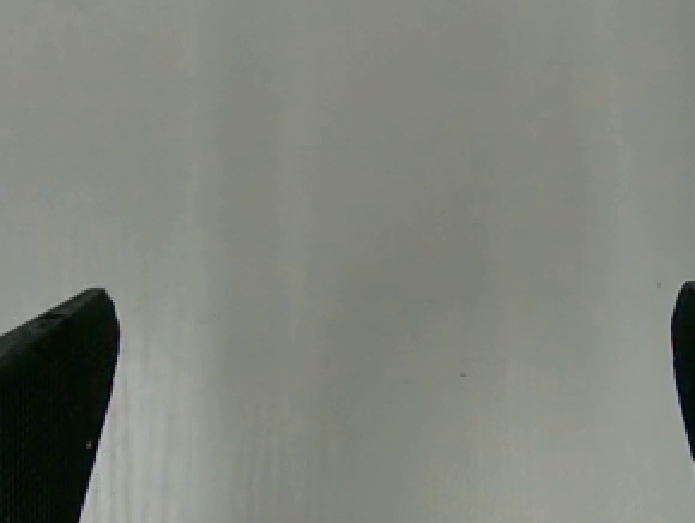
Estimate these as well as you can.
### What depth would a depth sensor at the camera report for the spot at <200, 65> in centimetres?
Roughly 38.7 centimetres.

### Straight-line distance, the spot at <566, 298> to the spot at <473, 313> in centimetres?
Roughly 4.2 centimetres.

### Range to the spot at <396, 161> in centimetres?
Roughly 39.4 centimetres.

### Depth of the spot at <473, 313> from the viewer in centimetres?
Roughly 39.4 centimetres.

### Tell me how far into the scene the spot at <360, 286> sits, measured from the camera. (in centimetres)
Roughly 38.9 centimetres.

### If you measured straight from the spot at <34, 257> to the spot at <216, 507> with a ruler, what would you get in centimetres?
Roughly 12.1 centimetres.

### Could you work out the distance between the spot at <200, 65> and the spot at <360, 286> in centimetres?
Roughly 11.2 centimetres.

